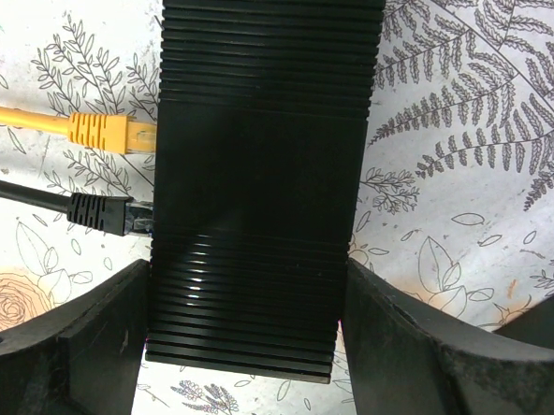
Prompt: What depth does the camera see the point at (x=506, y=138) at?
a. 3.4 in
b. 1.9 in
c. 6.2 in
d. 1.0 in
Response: c.

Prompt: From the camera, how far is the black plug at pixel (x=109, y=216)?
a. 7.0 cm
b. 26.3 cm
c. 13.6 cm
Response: c.

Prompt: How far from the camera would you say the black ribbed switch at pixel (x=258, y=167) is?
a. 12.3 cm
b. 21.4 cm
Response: a.

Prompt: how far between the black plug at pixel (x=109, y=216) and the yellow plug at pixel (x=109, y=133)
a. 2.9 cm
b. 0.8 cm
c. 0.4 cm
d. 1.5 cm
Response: a.

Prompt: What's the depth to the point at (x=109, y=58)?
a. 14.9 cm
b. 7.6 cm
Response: a.

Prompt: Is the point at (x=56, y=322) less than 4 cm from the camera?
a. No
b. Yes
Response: a.

